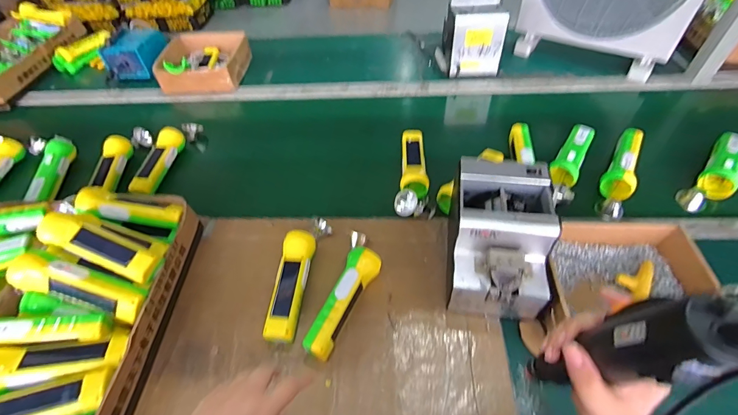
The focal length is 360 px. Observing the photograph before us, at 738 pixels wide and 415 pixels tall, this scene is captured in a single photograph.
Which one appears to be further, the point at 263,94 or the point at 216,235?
the point at 263,94

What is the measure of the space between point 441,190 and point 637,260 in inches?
12.39

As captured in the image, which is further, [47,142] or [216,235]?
[47,142]

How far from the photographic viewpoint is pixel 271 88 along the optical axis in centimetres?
93.8

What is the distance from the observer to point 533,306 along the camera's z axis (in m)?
0.507

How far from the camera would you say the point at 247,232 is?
2.105 feet

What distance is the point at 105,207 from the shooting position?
1.877ft

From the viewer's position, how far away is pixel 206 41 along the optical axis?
1056mm

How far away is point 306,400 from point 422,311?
0.200 m

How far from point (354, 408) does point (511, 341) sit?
0.758 feet

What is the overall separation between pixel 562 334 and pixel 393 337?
266mm

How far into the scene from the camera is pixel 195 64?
1008 millimetres

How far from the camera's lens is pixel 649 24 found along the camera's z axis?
0.813 metres

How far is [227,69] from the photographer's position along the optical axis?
0.915 metres

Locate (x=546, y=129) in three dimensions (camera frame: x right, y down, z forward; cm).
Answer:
(52.6, -23.2, 106.7)

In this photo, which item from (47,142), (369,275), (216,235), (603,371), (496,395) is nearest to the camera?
(603,371)

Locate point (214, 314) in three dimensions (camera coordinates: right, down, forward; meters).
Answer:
(-0.239, 0.166, 0.555)

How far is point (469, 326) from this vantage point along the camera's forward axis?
20.29 inches

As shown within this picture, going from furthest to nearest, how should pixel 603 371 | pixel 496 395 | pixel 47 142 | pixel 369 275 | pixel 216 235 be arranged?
pixel 47 142, pixel 216 235, pixel 369 275, pixel 496 395, pixel 603 371

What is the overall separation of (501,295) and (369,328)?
0.625ft

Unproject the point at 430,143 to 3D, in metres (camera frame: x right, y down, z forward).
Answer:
(0.179, -0.186, 1.045)

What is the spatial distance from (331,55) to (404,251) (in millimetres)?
678

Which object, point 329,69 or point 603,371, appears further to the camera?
point 329,69
